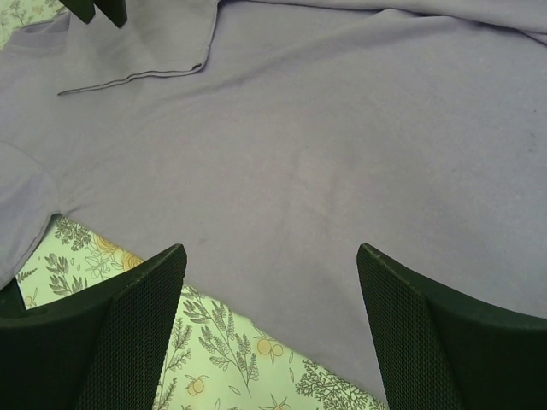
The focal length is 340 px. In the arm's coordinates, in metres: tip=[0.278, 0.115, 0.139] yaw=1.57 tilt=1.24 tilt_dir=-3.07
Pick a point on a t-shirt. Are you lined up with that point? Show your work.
T-shirt: at (289, 138)
Going straight down, the gripper lands at: (303, 288)
Offset right in the image ≈ -0.009 m
Offset up in the image ≈ 0.135 m
Image right, in the arm's axes = (cos(yaw), sin(yaw)) = (cos(1.57), sin(1.57)) = (0.001, 1.000)
Image up, in the arm's axes = (-sin(yaw), cos(yaw)) = (-1.000, 0.001)
Move = offset right · image right + offset up · image up = -0.009 · (0.001, 1.000) + 0.135 · (-1.000, 0.001) = (-0.135, -0.009) m
Target = tip + move = (0.278, 0.115) + (-0.135, -0.009) = (0.143, 0.106) m
Length of the move = √((-0.135)² + (-0.009)²) = 0.135 m
Lined up (within 0.02 m)? 0.135 ≥ 0.02, so no
